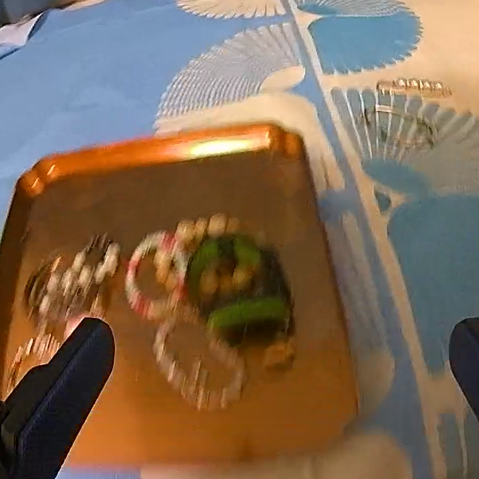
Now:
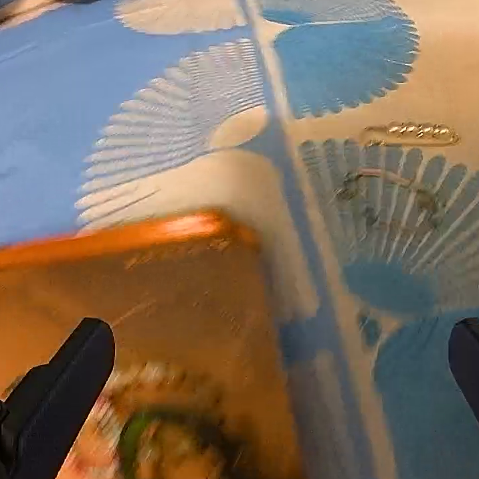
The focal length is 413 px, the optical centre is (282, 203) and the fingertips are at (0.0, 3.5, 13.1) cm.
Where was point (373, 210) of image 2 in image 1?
[385, 132]
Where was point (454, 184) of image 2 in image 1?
[447, 120]
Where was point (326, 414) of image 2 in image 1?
[352, 255]
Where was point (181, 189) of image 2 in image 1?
[239, 114]
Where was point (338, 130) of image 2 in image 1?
[359, 83]
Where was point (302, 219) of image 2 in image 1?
[332, 134]
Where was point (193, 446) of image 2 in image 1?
[246, 276]
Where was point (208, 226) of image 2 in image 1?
[263, 133]
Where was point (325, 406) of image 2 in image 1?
[351, 249]
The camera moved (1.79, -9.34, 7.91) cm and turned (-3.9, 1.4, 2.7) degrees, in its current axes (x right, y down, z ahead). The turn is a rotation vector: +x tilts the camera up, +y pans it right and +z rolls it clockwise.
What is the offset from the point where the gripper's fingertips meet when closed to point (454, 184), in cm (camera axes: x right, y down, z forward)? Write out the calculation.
Same point in image 1: (447, 120)
Lens distortion: too large to triangulate
Depth by eye ~ 26.5 cm
Right of the camera ~ 11.8 cm
Down from the camera ~ -1.3 cm
From the fingertips = (right, down, depth) - fingertips = (11.8, -1.3, 26.5) - (0.0, 3.5, 13.1) = (11.8, -4.8, 13.4) cm
Is that point where the fingertips would close? no
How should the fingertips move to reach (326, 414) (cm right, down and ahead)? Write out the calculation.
Same point in image 1: (352, 255)
Lens distortion: too large to triangulate
Depth by eye ~ 19.1 cm
Right of the camera ~ 2.3 cm
Down from the camera ~ 10.8 cm
From the fingertips = (right, down, depth) - fingertips = (2.3, 10.8, 19.1) - (0.0, 3.5, 13.1) = (2.3, 7.3, 6.0) cm
Is that point where the fingertips would close? no
